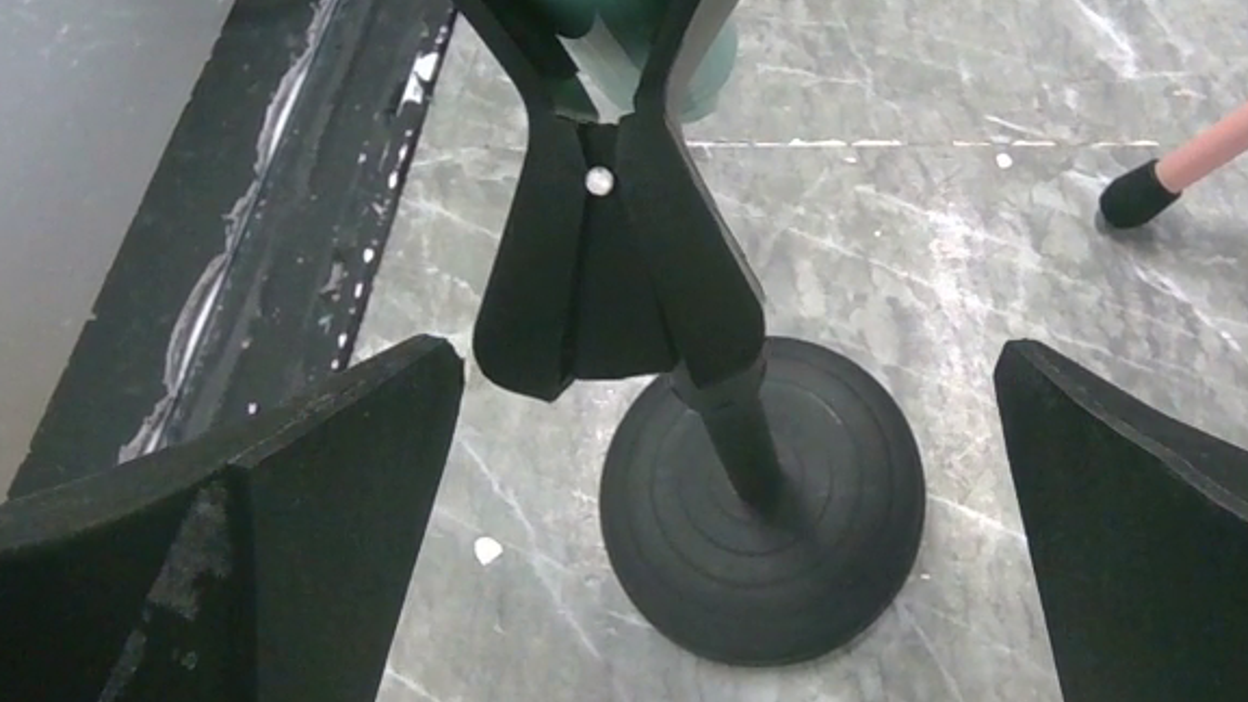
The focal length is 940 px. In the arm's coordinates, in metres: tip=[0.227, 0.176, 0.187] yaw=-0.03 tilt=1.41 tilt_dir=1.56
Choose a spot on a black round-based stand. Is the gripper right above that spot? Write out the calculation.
Black round-based stand: pixel (763, 490)
Going straight down, the gripper lands at: (719, 365)
Gap right in the image ≈ -0.012 m, after correcting for the viewing angle (in raw pixels, the point is right of the landing spot)
Gap up in the image ≈ 0.029 m, after correcting for the viewing angle (in raw pixels, the point is below the landing spot)
Image right, in the arm's axes = (cos(yaw), sin(yaw)) = (cos(-0.03), sin(-0.03)) = (1.000, -0.030)
Image up, in the arm's axes = (-sin(yaw), cos(yaw)) = (0.030, 1.000)
Move = gap right × image right + gap up × image up = -0.012 × (1.000, -0.030) + 0.029 × (0.030, 1.000) = (-0.011, 0.029) m
Goal = tip + move = (0.227, 0.176) + (-0.011, 0.029) = (0.216, 0.205) m
Length of the move = √((-0.011)² + 0.029²) = 0.031 m
Lined up (within 0.02 m)? 0.031 ≥ 0.02, so no
